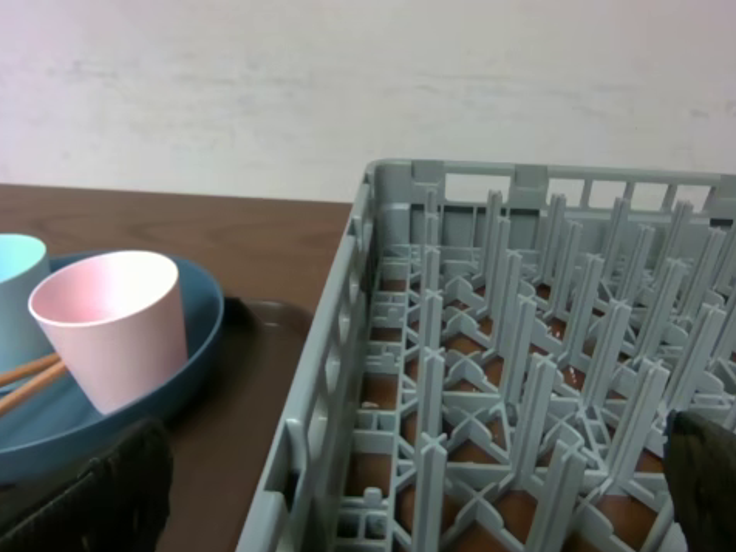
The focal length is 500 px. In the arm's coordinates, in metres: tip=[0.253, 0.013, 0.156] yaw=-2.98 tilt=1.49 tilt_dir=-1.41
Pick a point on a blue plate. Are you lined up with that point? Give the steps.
Blue plate: pixel (31, 447)
Spot straight below the gripper: below the picture
Error right in the picture ≈ -0.177 m
Error up in the picture ≈ 0.098 m
Picture right, in the arm's axes = (cos(yaw), sin(yaw)) = (cos(-2.98), sin(-2.98)) = (-0.987, -0.161)
Picture up, in the arm's axes = (-sin(yaw), cos(yaw)) = (0.161, -0.987)
Move = error right * picture right + error up * picture up = -0.177 * (-0.987, -0.161) + 0.098 * (0.161, -0.987) = (0.190, -0.068) m
Goal = tip + move = (0.253, 0.013) + (0.190, -0.068) = (0.443, -0.055) m
Distance to move = sqrt(0.190^2 + (-0.068)^2) = 0.202 m
Lined up (within 0.02 m)? 0.202 >= 0.02, so no
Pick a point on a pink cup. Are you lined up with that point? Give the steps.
Pink cup: pixel (130, 283)
Spot straight below the gripper: below the picture
Error right in the picture ≈ -0.173 m
Error up in the picture ≈ 0.200 m
Picture right, in the arm's axes = (cos(yaw), sin(yaw)) = (cos(-2.98), sin(-2.98)) = (-0.987, -0.161)
Picture up, in the arm's axes = (-sin(yaw), cos(yaw)) = (0.161, -0.987)
Move = error right * picture right + error up * picture up = -0.173 * (-0.987, -0.161) + 0.200 * (0.161, -0.987) = (0.203, -0.170) m
Goal = tip + move = (0.253, 0.013) + (0.203, -0.170) = (0.456, -0.157) m
Distance to move = sqrt(0.203^2 + (-0.170)^2) = 0.265 m
Lined up (within 0.02 m)? 0.265 >= 0.02, so no
